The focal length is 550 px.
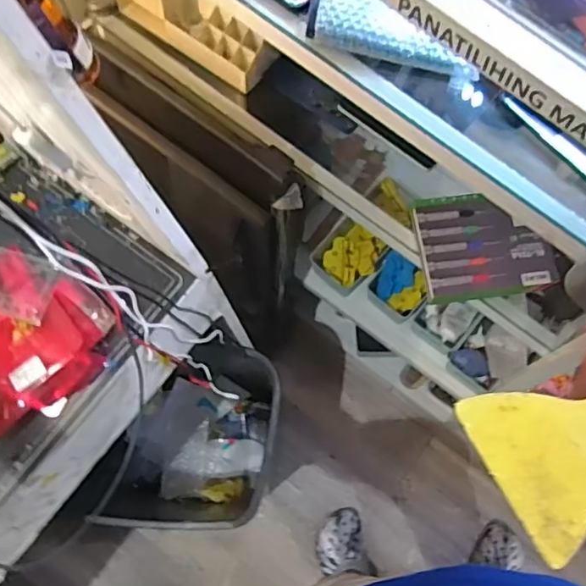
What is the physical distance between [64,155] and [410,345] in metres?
0.696

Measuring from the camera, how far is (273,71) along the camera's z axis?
900 millimetres

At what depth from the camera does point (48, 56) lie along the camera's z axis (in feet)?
1.322

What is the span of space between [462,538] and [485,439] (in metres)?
1.219

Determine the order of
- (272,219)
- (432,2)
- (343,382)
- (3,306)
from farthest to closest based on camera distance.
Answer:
1. (343,382)
2. (272,219)
3. (3,306)
4. (432,2)

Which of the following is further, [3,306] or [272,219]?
[272,219]

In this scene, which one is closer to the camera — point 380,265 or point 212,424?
point 380,265

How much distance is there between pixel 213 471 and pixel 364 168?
0.691 metres

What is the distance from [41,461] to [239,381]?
0.579 metres

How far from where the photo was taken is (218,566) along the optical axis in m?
1.225

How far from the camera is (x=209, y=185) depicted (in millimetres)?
848

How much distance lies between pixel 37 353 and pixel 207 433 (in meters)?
0.582

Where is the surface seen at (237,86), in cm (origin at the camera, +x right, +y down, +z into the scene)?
(-7.5, -30.0, 90.8)

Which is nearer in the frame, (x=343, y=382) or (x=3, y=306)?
(x=3, y=306)

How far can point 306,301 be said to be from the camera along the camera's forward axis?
4.390ft

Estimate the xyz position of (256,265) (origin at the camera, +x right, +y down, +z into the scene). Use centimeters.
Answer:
(-5.3, -3.7, 93.2)

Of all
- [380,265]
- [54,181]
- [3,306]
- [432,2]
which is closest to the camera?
[432,2]

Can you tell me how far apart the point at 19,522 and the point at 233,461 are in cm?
55.4

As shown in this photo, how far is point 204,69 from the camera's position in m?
0.924

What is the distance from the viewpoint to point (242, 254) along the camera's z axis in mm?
913

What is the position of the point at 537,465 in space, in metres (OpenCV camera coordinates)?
(0.073, 0.052, 0.153)

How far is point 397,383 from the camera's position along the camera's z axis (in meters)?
1.293

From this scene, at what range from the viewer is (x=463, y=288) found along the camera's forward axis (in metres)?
0.756
